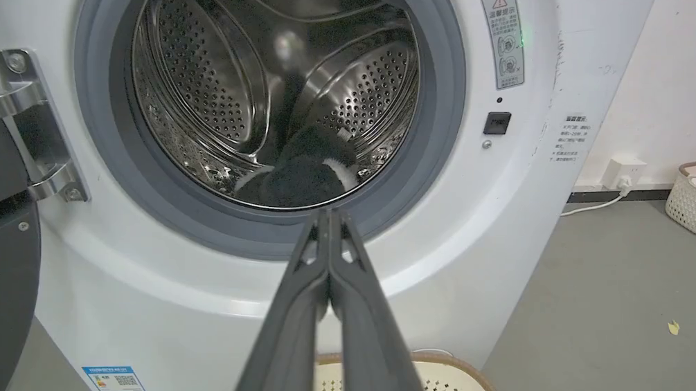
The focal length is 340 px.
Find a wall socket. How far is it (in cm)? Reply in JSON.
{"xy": [625, 165], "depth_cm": 96.6}
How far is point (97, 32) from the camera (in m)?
0.25
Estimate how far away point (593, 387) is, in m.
0.59
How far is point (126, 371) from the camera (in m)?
0.46
